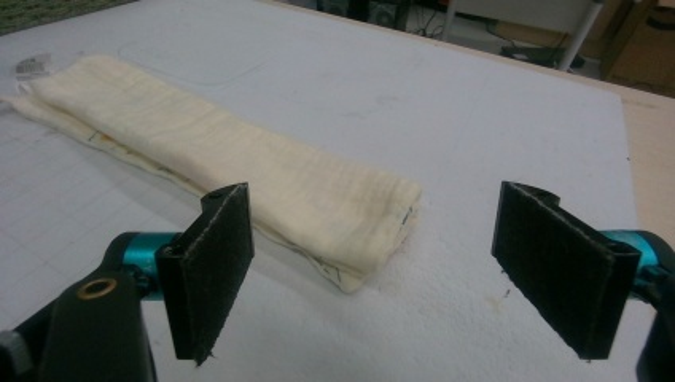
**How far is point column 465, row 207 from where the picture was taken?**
21.7cm.

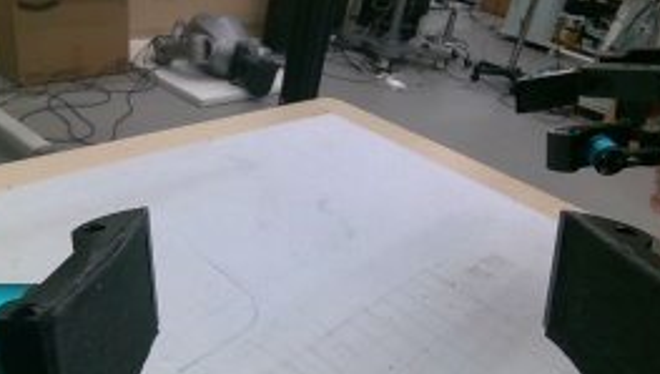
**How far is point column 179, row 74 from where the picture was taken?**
255.2cm.

